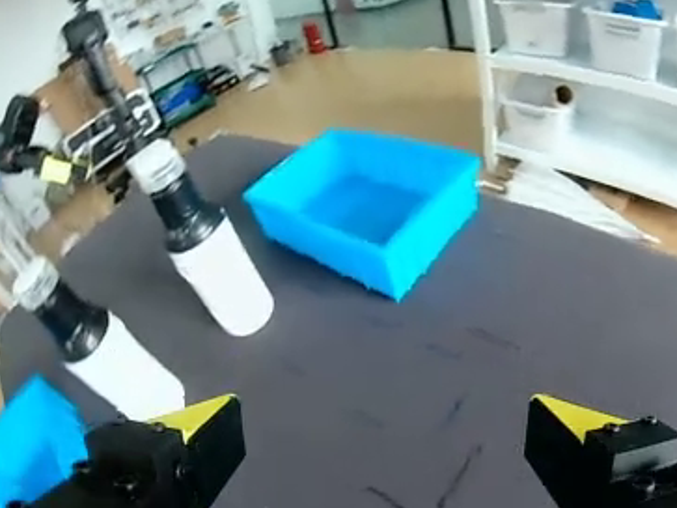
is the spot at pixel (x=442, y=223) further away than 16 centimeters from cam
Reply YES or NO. YES
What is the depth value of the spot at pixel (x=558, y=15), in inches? 40.5 inches
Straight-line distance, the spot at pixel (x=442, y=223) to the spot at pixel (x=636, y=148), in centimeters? 149.4 centimeters
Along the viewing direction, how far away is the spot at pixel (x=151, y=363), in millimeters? 324 millimeters
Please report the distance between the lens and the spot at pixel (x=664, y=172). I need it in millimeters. 1127 millimeters
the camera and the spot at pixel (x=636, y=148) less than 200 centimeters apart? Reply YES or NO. YES
